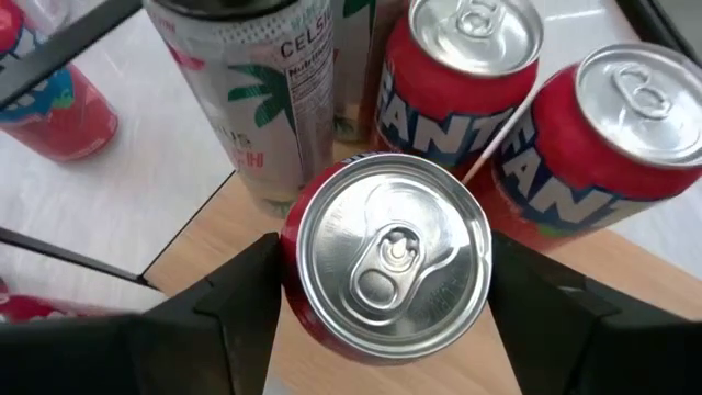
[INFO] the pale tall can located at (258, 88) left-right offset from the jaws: left: 4.0 cm
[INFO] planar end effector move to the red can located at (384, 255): left: 0.1 cm / up: 0.5 cm
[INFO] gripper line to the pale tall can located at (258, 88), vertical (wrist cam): up: 4.8 cm
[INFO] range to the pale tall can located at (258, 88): 11.4 cm
